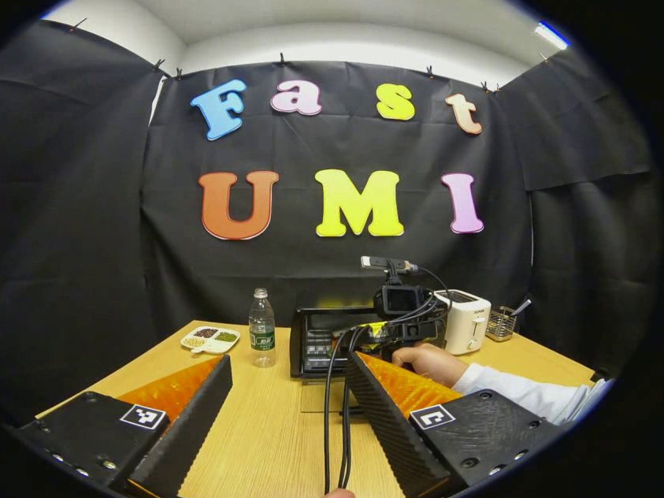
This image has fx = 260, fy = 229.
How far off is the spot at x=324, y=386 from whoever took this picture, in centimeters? That's 44.7 cm.
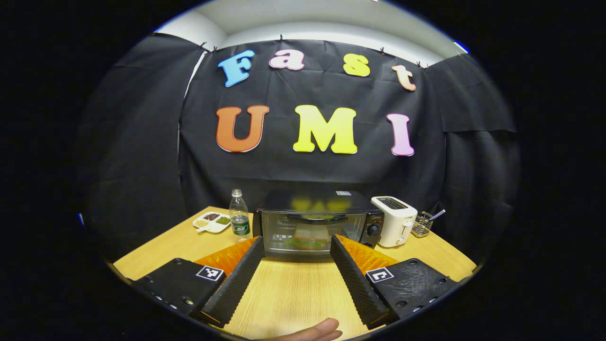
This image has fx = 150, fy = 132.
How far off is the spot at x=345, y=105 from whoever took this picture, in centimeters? That's 74.6 cm.
